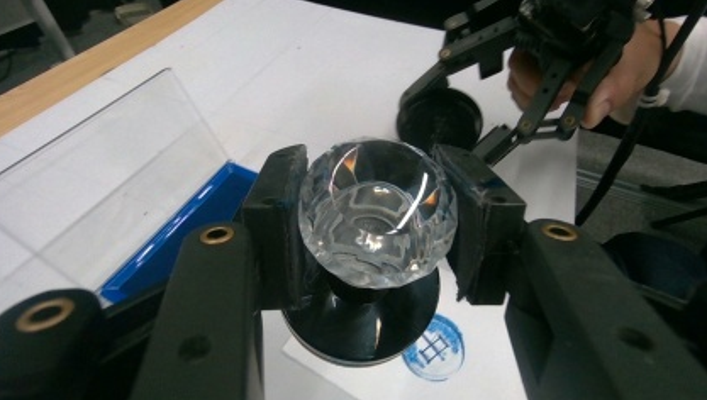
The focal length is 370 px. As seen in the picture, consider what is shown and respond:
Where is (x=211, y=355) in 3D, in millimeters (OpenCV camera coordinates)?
(-20, 21, 50)

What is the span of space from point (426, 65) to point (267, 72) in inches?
7.49

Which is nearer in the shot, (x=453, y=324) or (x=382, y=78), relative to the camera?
(x=453, y=324)

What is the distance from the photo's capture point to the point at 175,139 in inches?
10.77

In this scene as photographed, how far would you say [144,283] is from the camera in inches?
9.12

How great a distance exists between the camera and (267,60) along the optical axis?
441mm

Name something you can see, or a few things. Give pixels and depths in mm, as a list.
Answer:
- cap (438, 117): 239 mm
- stamp (434, 350): 228 mm

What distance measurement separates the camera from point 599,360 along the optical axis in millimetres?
50

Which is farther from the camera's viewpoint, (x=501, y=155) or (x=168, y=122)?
(x=168, y=122)

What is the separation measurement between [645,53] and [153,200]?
1.199 feet

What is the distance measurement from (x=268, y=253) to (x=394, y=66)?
0.403 meters

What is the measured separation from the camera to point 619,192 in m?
1.265

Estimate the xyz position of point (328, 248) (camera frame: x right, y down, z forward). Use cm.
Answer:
(-0.6, 1.1, 8.7)

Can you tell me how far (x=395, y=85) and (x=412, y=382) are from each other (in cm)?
31.0

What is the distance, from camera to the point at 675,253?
35.3 centimetres

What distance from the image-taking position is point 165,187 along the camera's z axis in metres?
0.304

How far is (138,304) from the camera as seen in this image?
70mm
